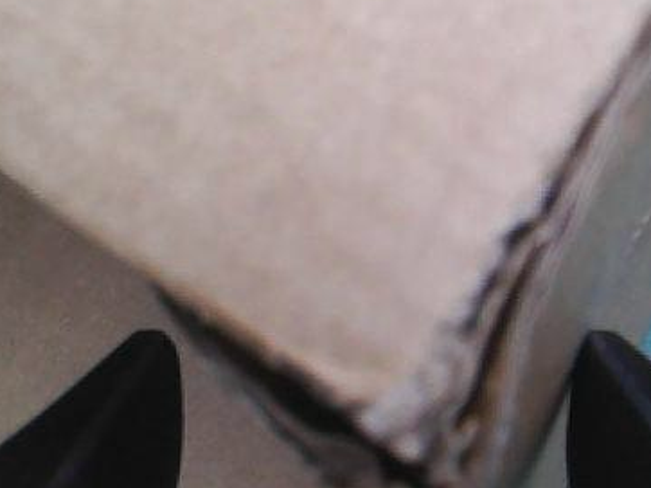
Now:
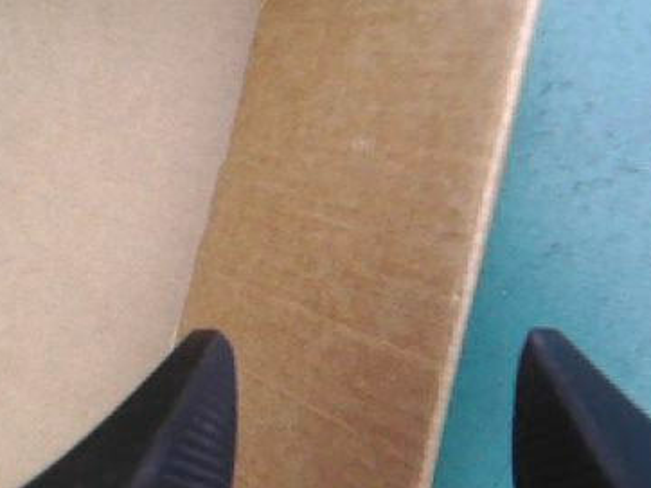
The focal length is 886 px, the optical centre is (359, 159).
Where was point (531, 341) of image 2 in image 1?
on the gripper
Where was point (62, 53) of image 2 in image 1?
out of view
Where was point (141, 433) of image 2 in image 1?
on the gripper
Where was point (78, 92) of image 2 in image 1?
out of view
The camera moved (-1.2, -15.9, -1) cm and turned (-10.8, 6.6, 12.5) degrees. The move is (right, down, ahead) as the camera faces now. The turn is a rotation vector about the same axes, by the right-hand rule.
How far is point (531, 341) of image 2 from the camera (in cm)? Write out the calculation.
In image 1: it moves with the camera, so can't triangulate
Depth ~ 11.4 cm
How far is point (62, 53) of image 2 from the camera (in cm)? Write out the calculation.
In image 1: out of view, so can't triangulate
Depth ~ 28.8 cm
